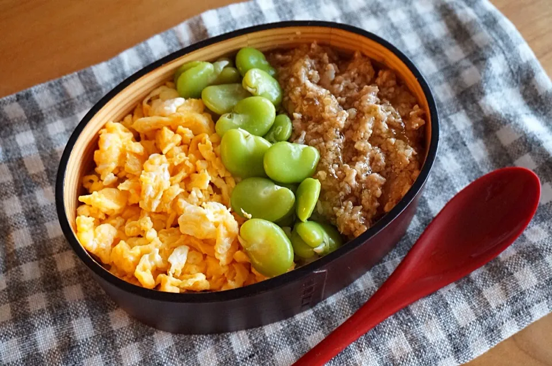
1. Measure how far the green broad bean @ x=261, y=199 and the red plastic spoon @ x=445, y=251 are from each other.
8.7 cm
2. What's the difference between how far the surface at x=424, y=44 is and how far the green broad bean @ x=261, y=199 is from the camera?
10.0 cm
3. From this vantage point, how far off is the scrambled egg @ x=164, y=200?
35.2 cm
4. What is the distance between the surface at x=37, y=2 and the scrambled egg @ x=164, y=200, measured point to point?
17.3 cm
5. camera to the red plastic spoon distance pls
36.8 cm
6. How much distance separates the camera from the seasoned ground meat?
36.5 cm
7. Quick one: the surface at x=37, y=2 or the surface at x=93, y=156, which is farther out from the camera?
the surface at x=37, y=2
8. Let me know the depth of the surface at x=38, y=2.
45.8 cm
